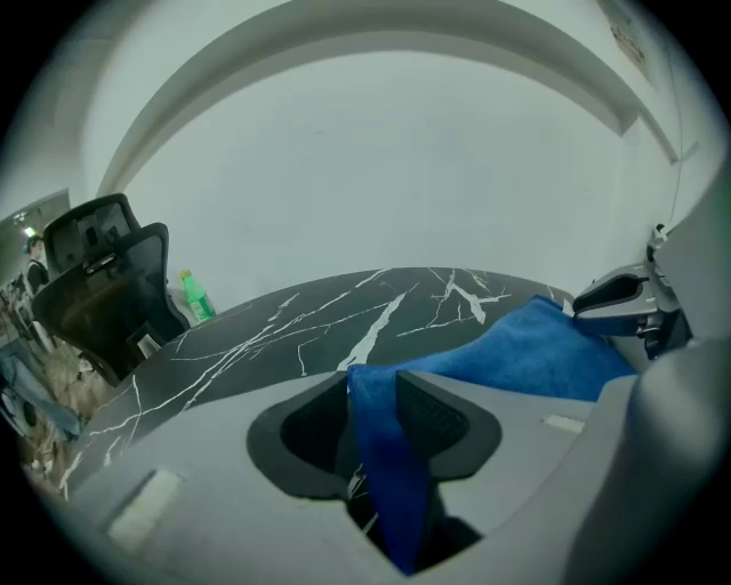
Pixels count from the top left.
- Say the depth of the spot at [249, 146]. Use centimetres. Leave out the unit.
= 42
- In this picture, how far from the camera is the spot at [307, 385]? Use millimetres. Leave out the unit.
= 72
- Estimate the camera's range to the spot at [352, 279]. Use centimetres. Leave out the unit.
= 27
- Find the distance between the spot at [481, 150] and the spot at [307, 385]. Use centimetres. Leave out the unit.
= 67
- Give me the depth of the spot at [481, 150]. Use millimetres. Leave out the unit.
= 377
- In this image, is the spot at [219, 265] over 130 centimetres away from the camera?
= No.
